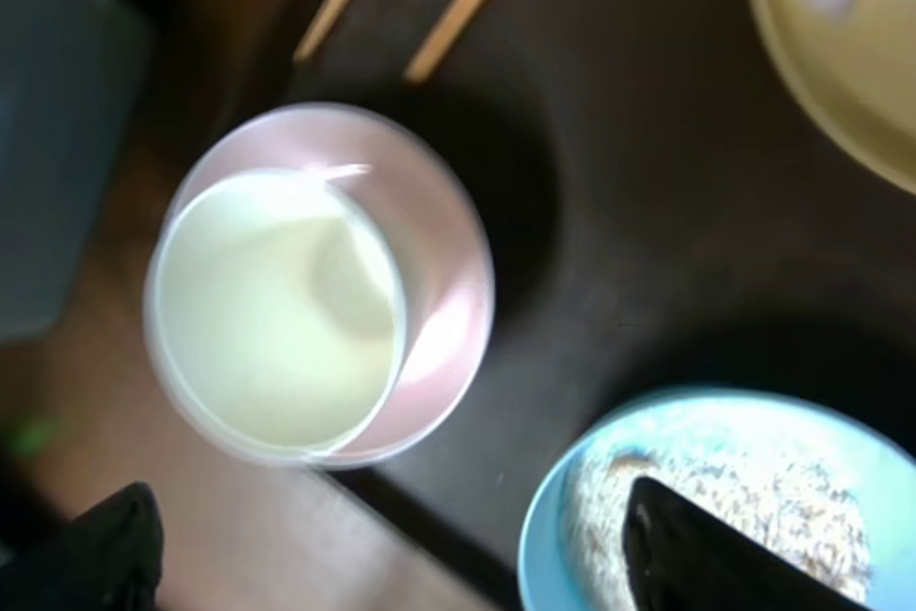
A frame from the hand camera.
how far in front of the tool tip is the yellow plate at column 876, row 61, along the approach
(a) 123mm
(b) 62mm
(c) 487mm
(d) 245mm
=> a
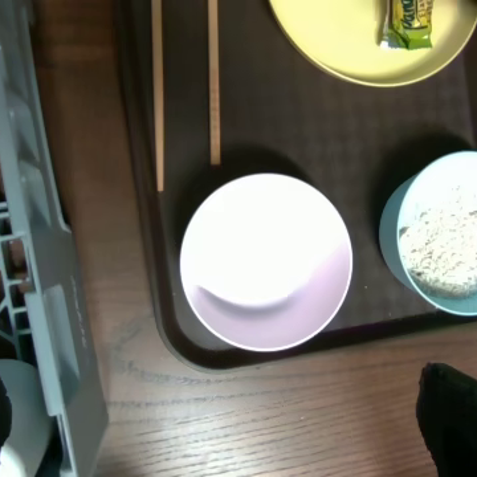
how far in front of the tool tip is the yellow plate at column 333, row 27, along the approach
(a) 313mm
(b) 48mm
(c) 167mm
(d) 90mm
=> a
